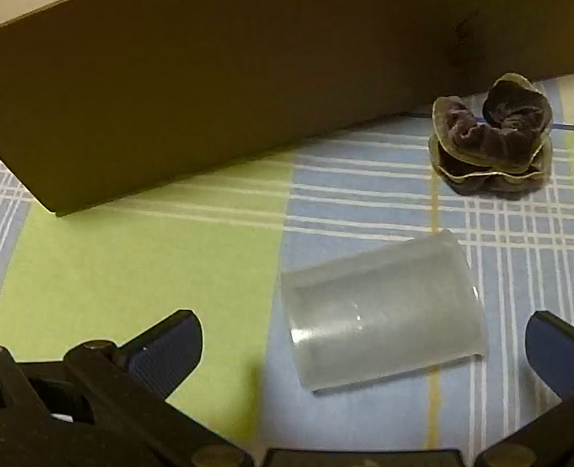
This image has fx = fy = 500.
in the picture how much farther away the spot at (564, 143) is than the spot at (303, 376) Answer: about 2.1 inches
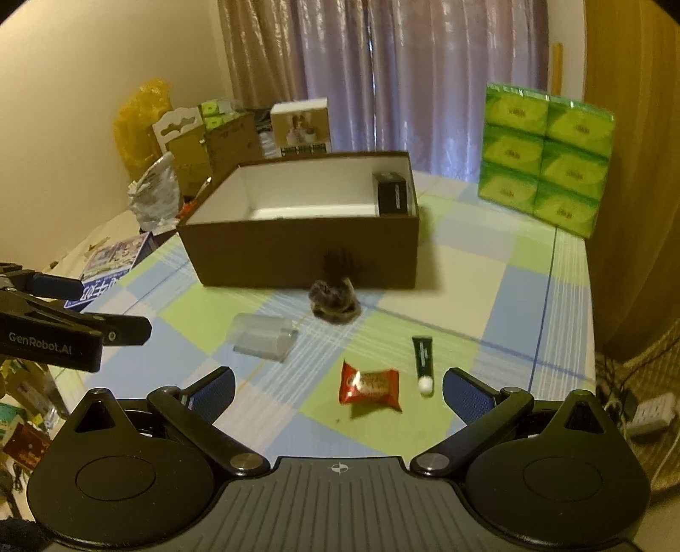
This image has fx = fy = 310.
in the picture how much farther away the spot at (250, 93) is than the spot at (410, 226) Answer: about 54.6 inches
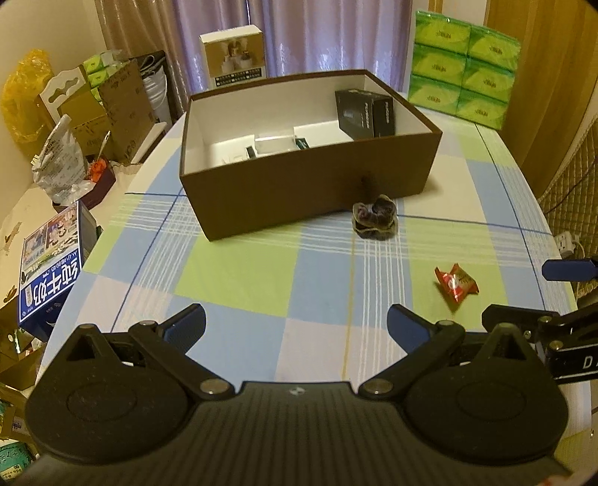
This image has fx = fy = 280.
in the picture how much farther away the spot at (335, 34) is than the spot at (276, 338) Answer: about 34.6 inches
